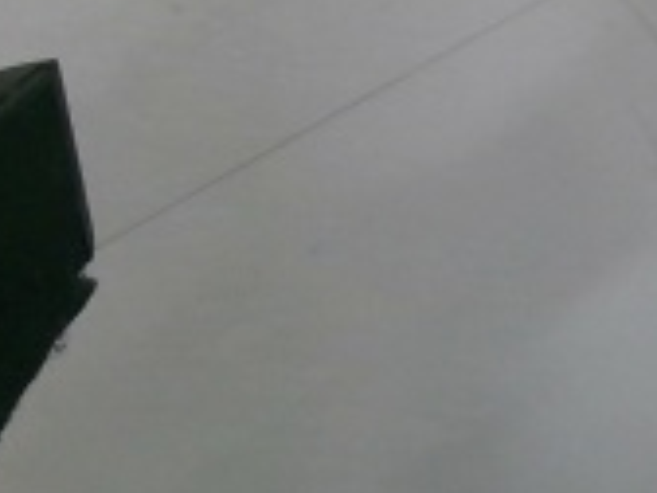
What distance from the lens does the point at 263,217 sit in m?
0.18

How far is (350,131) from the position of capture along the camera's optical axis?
18.8 cm

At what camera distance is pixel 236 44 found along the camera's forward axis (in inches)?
7.69

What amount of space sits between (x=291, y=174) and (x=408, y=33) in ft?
0.14

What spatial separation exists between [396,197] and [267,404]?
50 mm

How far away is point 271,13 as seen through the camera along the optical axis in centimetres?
19.8

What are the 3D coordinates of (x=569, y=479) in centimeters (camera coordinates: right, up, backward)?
(4.7, -4.5, -16.5)

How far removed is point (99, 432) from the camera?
17.2cm

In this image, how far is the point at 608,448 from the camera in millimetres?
166

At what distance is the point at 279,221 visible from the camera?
0.18 meters

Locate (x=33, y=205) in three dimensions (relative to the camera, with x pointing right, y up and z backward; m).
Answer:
(-0.026, 0.004, -0.081)

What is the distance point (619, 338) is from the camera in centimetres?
17.2

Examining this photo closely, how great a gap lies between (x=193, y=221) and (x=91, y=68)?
0.04m

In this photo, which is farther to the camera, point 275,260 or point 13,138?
point 275,260

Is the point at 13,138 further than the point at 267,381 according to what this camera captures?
No

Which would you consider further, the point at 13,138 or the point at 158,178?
the point at 158,178

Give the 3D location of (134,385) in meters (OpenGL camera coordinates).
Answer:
(-0.036, -0.026, -0.174)

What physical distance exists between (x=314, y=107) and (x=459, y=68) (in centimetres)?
3.5

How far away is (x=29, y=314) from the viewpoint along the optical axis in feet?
0.27

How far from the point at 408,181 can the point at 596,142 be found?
44 millimetres
